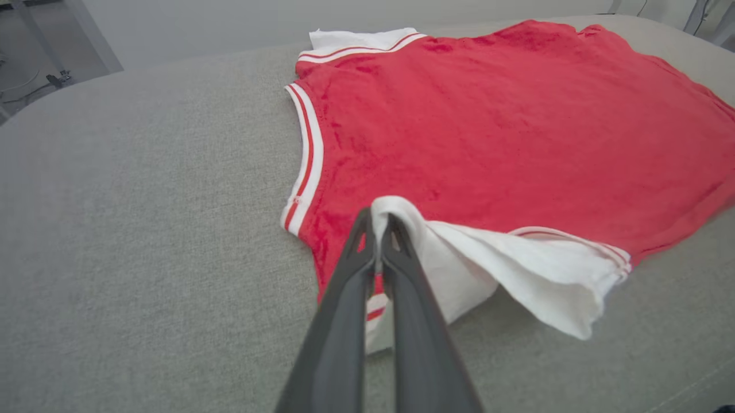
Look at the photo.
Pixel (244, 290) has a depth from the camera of 0.16 meters.
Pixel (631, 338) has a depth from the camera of 0.15 meters.
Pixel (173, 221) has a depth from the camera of 0.19 meters.
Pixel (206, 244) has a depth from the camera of 0.18 meters.
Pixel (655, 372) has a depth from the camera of 0.14 meters.
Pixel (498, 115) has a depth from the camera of 0.25 meters.
